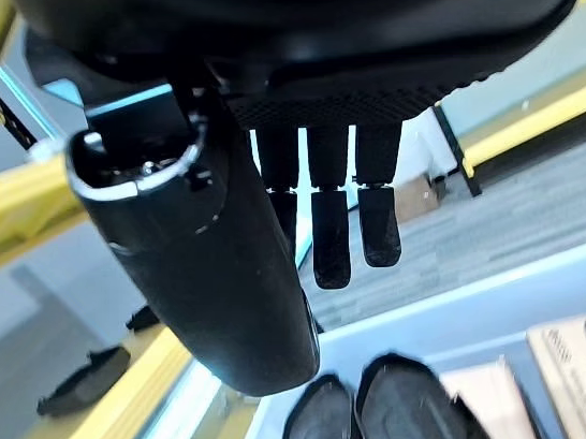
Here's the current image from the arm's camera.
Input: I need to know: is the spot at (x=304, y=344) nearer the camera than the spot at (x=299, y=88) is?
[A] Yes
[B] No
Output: [B]
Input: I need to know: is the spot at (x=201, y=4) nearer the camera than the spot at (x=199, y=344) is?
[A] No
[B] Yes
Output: [B]
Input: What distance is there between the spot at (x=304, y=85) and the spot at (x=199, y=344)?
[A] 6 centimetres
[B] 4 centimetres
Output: [A]
